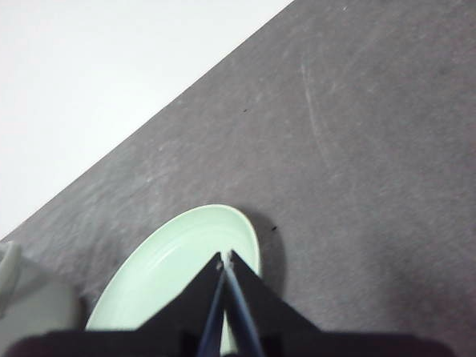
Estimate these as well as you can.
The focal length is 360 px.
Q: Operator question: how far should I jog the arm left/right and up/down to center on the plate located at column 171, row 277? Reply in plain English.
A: Jog 2.0 inches left and 5.2 inches down.
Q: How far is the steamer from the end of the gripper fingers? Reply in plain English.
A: The fingertips are 10.6 inches from the steamer.
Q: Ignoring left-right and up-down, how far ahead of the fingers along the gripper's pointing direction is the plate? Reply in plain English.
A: Around 7.1 inches to go.
